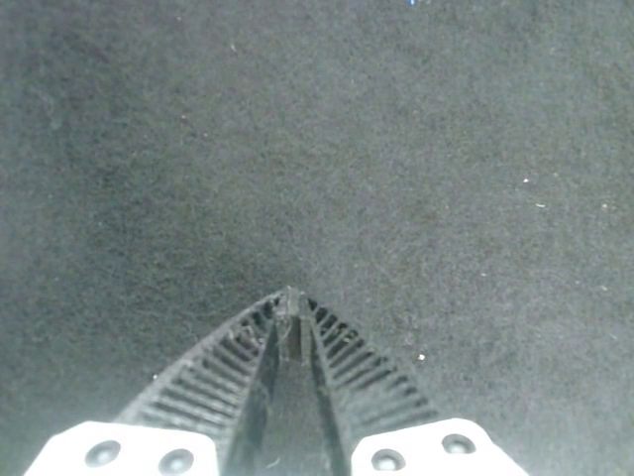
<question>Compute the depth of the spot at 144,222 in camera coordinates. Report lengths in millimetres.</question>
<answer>Roughly 158mm.</answer>
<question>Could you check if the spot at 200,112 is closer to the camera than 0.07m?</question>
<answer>No.</answer>
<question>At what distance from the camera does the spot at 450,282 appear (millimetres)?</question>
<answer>Roughly 147mm.</answer>
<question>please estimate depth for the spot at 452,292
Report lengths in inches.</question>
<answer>Roughly 5.8in.</answer>
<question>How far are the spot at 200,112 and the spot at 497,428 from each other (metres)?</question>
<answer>Roughly 0.145m.</answer>
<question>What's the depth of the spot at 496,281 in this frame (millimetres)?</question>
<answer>Roughly 146mm.</answer>
